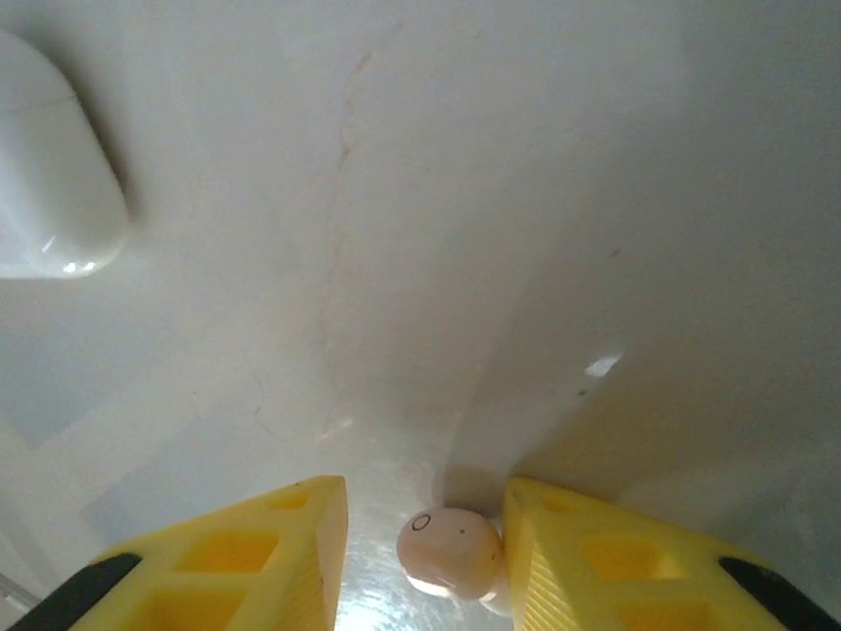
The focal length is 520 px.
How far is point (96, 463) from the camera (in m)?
0.200
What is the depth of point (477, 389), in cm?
8.2
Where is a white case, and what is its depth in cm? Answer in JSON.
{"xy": [53, 196], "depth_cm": 8.8}
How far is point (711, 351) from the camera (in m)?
0.061
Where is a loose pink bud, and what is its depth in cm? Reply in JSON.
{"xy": [451, 552], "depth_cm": 8.8}
